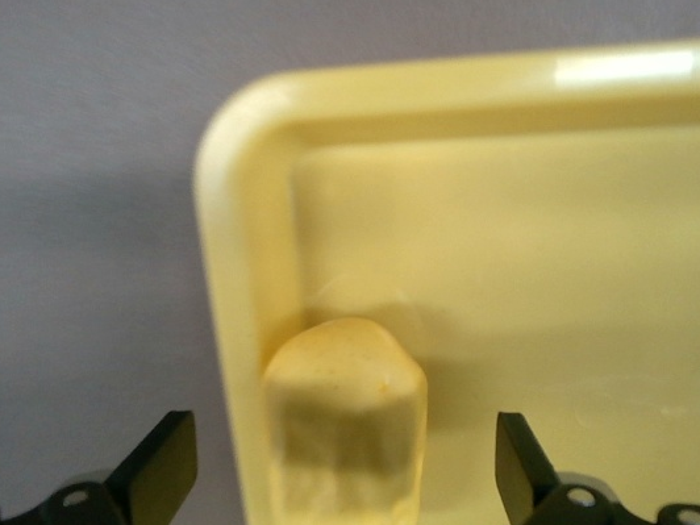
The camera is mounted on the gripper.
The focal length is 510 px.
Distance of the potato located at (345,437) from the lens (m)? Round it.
~0.18 metres.
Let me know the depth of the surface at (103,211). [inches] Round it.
~8 inches.
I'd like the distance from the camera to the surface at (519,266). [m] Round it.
~0.19 metres.
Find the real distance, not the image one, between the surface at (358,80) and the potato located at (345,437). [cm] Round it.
~12 centimetres.
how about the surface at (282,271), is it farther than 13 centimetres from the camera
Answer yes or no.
Yes.
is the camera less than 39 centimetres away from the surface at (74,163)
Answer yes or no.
Yes.
